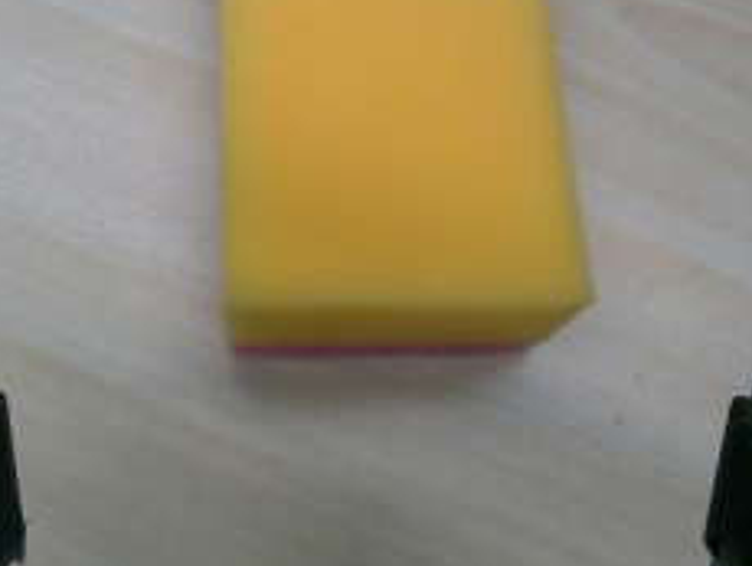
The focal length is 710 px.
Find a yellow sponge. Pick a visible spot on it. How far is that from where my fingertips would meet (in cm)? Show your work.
Where the fingertips would meet: pixel (355, 413), depth ≈ 11.2 cm
Yellow sponge: pixel (403, 247), depth ≈ 13.1 cm
Forward = object depth - fingertip depth = 13.1 - 11.2 = 1.9 cm
Right of the fingertips ≈ 1.0 cm
Down from the fingertips ≈ -3.0 cm
Straight-line distance = sqrt(forward^2 + right^2 + down^2) = sqrt(1.9^2 + 1.0^2 + (-3.0)^2) = 3.7 cm
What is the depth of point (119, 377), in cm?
15.5
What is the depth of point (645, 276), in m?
0.17
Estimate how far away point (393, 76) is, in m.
0.14
